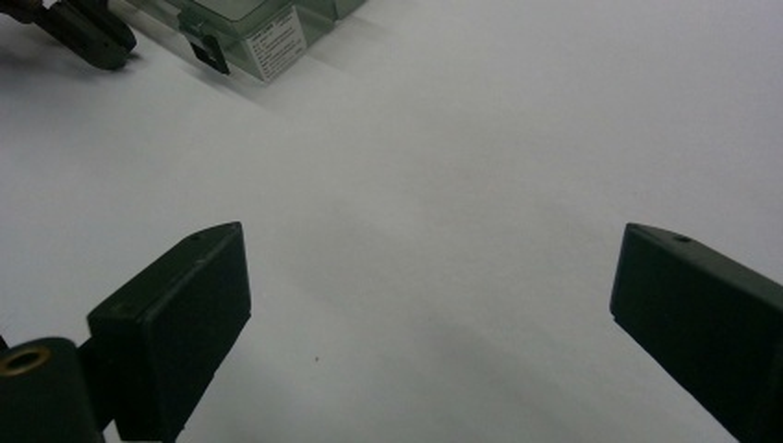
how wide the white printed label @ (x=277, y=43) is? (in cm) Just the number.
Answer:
3.2
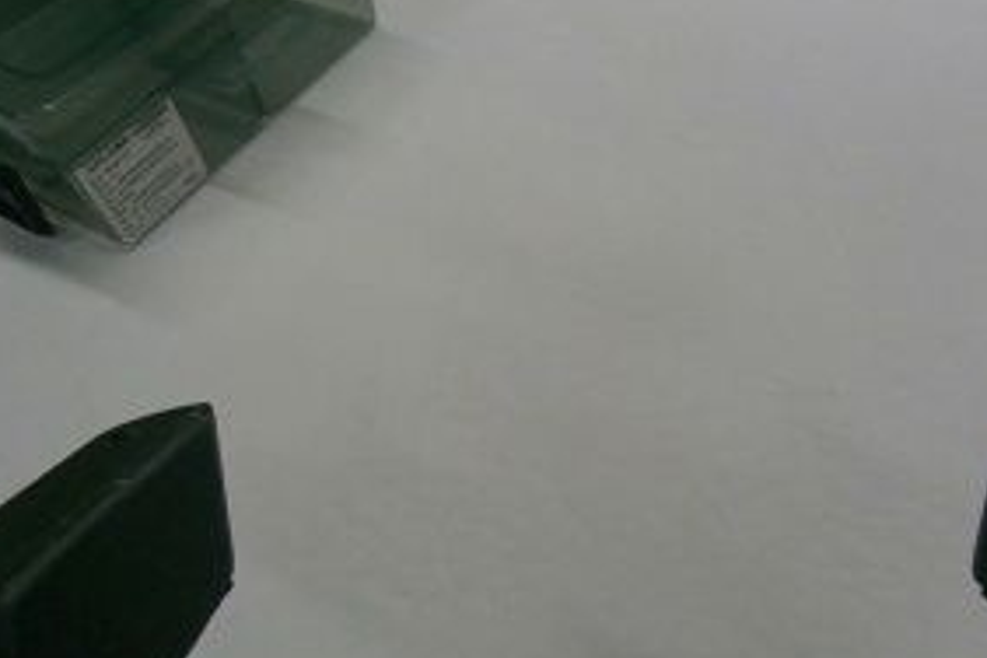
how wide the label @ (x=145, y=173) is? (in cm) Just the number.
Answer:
2.4
